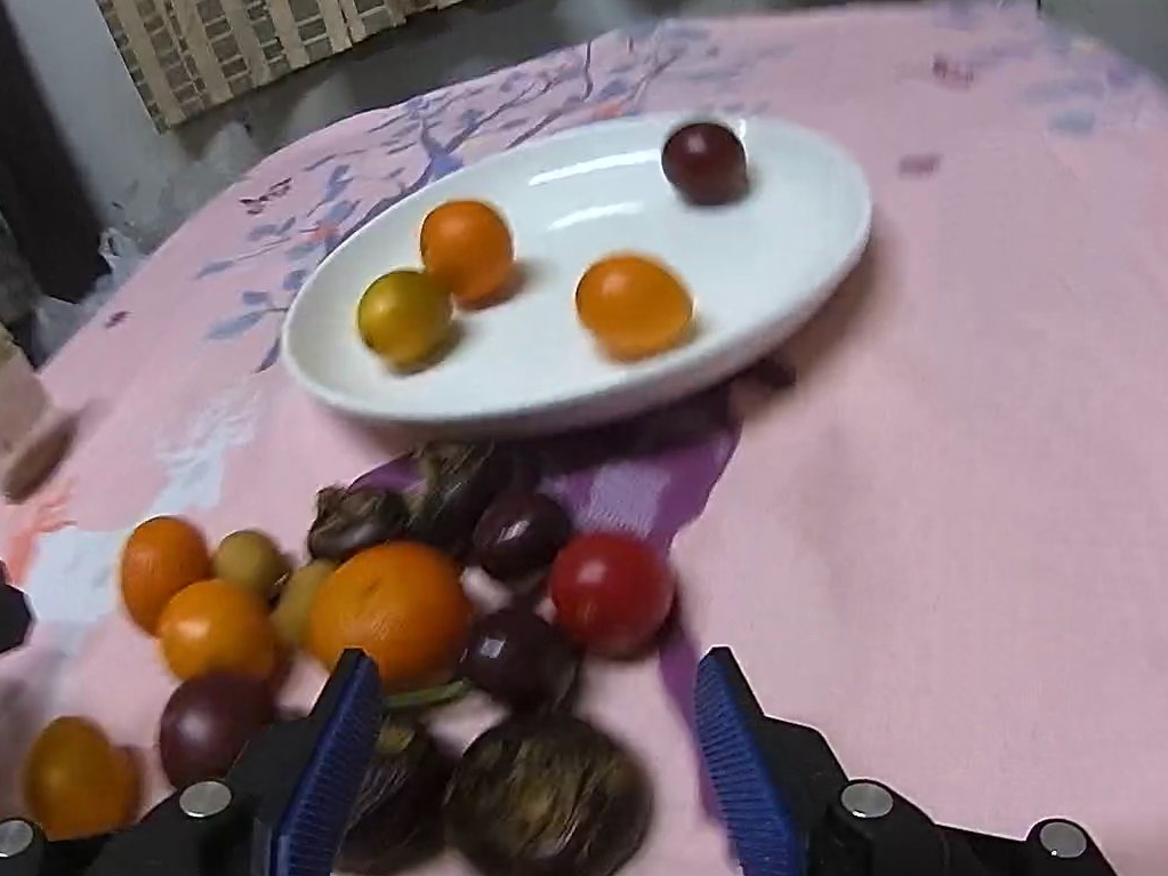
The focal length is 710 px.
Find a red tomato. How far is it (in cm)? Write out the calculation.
Position in the image: (607, 581)
Edge pixels: (558, 558), (660, 626)
Span in the image = sqrt((660 - 558)**2 + (626 - 558)**2) = 123 px
Real span ~ 2.9 cm
Distance = focal length * real span / span in the image = 710 * 2.9 / 123 = 16.7 cm
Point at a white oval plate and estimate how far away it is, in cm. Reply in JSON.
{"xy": [760, 262], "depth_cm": 26.4}
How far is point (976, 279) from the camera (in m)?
0.219
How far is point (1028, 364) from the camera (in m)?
0.183
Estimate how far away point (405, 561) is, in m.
0.173
